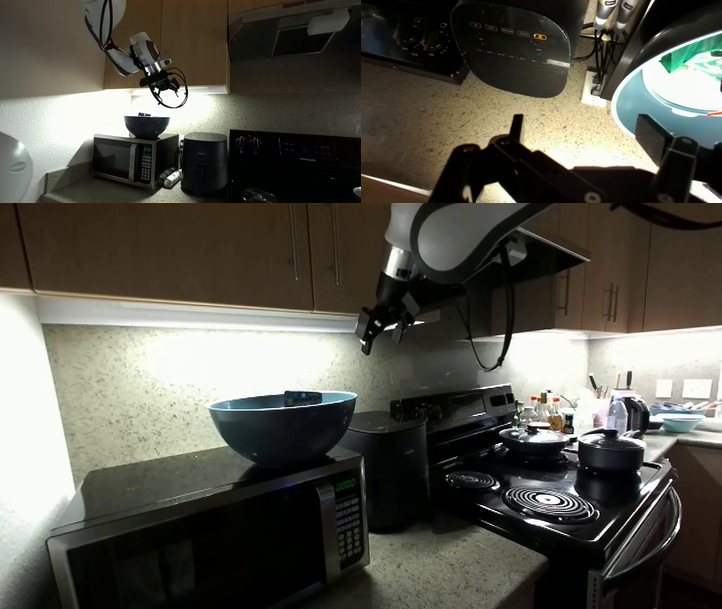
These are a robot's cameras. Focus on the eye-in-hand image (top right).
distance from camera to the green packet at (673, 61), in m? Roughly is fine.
~0.26 m
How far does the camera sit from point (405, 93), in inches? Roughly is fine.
~23 in
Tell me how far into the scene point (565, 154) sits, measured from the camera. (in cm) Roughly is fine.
~51 cm
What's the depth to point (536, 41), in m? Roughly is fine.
~0.39 m
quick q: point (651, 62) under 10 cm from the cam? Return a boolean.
false
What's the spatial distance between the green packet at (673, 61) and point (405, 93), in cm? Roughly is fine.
~65 cm
